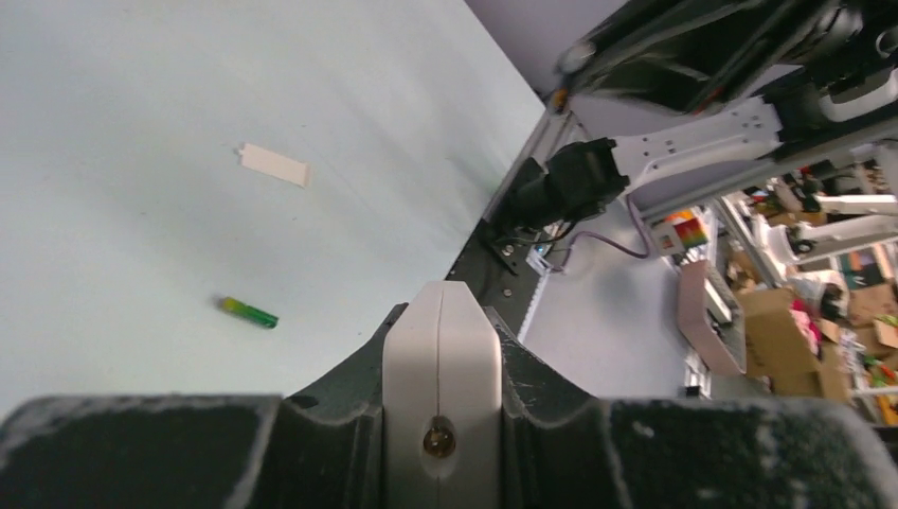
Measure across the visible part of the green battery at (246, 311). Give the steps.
True span ≈ 4.4 cm
Edges: (221, 301), (275, 324)
Span in the image = √((275 - 221)² + (324 - 301)²) = 59 px
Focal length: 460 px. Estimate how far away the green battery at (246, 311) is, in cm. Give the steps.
Depth = focal length · true span / span in the image = 460 · 4.4 / 59 = 34.3 cm
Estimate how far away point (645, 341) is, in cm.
76.5
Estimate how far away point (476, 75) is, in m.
0.678
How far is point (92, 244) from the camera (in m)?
0.309
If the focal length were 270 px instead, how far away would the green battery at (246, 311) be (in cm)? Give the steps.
Depth = focal length · true span / span in the image = 270 · 4.4 / 59 = 20.1 cm
